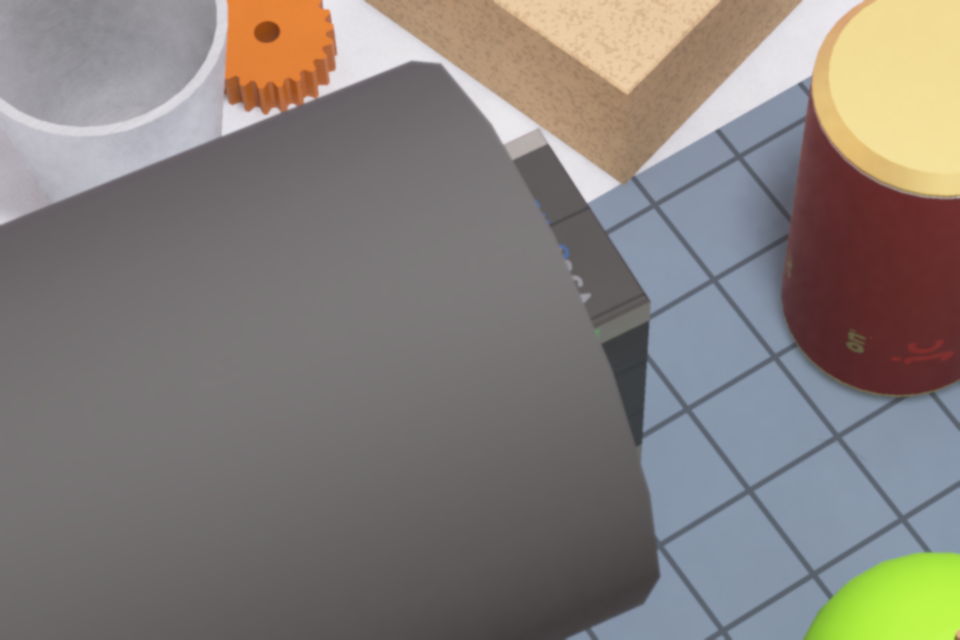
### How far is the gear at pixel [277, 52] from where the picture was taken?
Around 85.6 centimeters.

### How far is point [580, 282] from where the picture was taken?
Around 68.8 centimeters.

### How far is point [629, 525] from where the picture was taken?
Around 40.9 centimeters.

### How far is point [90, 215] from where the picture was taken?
Around 41.1 centimeters.

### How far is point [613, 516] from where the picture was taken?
Around 40.6 centimeters.

